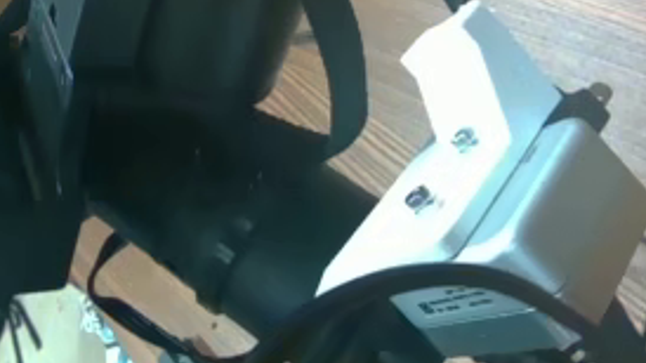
Estimate the camera's range to the surface at (298,265).
=> around 210 millimetres
How much distance separates the camera from the surface at (95,126)?
=> around 208 millimetres
Which is closer to the camera if you compare the surface at (107,213) and the surface at (305,62)?
=> the surface at (107,213)
Give the 3D distance separating the surface at (154,149) and the surface at (267,234).
=> around 41 millimetres
